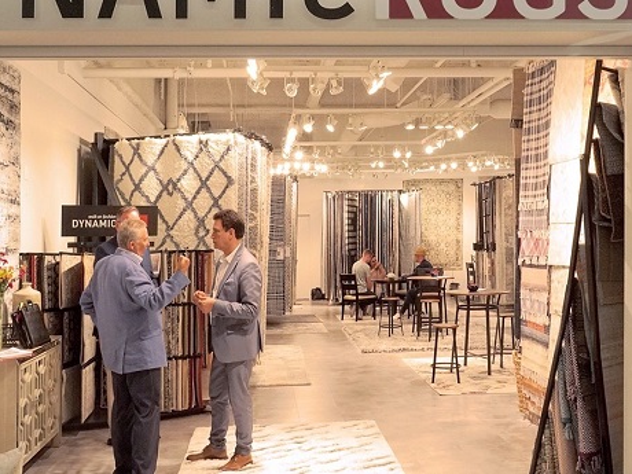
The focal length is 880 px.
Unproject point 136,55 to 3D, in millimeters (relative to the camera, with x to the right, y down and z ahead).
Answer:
(-689, -700, 3448)

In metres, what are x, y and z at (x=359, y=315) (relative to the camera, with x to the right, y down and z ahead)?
(0.85, 1.54, 17.28)

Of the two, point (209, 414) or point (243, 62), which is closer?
point (209, 414)

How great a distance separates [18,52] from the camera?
3.46 meters

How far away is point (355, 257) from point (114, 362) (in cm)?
1440

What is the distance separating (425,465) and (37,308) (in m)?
2.91

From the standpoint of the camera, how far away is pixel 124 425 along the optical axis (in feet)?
16.6

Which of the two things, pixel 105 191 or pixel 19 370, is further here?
pixel 105 191

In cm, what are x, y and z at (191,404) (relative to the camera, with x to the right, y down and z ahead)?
(-108, 146, 774)

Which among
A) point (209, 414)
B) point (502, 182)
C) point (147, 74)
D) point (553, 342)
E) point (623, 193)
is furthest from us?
point (502, 182)

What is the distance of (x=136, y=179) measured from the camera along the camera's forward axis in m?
8.32

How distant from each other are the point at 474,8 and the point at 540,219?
2729mm

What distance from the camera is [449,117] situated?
13429 millimetres

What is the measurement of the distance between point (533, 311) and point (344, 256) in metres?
13.4

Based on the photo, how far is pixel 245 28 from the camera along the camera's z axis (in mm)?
3201

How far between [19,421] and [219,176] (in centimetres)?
325

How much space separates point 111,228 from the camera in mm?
7033

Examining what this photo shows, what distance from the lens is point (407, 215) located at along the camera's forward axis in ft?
63.2

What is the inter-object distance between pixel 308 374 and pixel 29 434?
4.44 meters

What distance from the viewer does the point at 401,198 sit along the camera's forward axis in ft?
62.9

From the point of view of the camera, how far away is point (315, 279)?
2179 cm

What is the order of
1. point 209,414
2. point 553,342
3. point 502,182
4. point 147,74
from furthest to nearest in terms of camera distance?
point 502,182 → point 147,74 → point 209,414 → point 553,342

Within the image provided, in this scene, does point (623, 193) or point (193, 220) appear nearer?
point (623, 193)
